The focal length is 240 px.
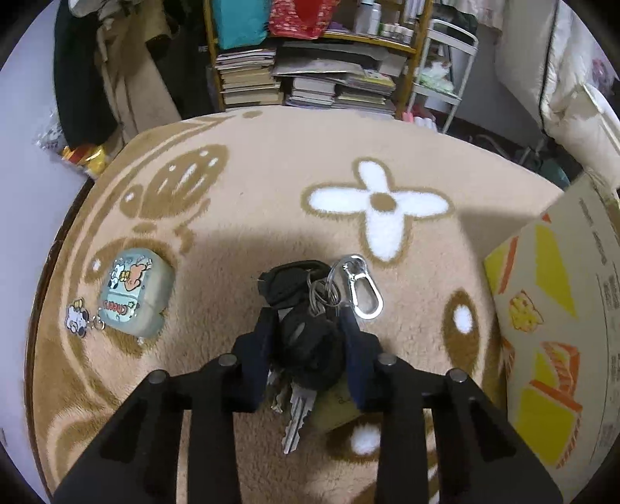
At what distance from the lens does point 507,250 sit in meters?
0.118

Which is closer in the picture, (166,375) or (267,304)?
(166,375)

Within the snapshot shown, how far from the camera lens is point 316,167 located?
0.188 meters

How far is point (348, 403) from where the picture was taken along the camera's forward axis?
0.104 meters

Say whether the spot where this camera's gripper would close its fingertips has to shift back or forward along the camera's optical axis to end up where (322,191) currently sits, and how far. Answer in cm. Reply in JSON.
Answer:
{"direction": "forward", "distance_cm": 4.3}

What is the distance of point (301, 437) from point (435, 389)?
75mm

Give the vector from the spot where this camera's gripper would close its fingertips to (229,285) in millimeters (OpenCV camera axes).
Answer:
(-46, -15, 8)

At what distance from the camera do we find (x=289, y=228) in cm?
15.7

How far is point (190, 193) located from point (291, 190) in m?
0.086

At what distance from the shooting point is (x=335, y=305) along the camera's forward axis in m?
0.120

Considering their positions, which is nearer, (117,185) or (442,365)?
(442,365)

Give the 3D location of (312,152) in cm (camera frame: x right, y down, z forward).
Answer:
(0.6, -9.0, 19.9)

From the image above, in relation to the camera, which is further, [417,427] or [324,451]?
[324,451]

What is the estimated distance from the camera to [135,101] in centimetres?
52.6

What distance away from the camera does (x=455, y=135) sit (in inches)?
40.33

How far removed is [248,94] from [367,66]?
1.502 feet

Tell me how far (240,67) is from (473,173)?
769 millimetres

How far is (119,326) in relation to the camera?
0.362 feet

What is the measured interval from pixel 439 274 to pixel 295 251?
0.097m

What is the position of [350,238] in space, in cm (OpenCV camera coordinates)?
(2.9, -1.0, 15.4)

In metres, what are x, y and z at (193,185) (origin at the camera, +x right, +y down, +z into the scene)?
(-0.097, -0.059, 0.184)

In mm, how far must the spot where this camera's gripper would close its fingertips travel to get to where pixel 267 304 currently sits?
23

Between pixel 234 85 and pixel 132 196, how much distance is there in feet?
2.325

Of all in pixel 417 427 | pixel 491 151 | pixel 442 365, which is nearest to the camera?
pixel 417 427

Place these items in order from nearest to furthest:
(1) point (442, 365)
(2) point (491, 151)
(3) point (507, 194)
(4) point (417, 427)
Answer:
1. (4) point (417, 427)
2. (1) point (442, 365)
3. (3) point (507, 194)
4. (2) point (491, 151)

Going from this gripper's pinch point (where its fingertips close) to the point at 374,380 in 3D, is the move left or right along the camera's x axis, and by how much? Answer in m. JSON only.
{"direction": "right", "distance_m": 0.024}

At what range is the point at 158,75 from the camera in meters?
0.491
